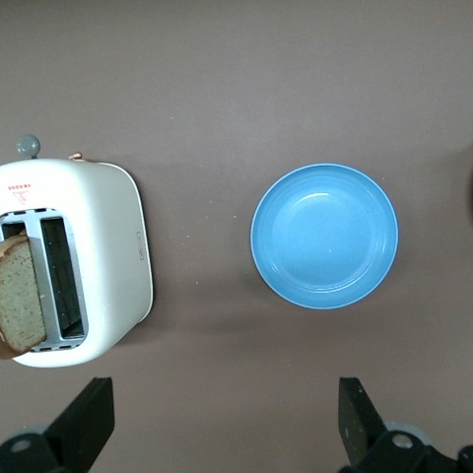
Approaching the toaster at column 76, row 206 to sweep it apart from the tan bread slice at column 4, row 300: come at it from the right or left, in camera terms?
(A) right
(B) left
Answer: (B)
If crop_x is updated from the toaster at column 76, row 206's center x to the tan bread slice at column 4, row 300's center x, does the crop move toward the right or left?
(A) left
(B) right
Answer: (A)
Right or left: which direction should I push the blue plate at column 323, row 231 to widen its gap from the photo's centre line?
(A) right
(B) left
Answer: (A)
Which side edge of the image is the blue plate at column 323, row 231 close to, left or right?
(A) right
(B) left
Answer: (A)
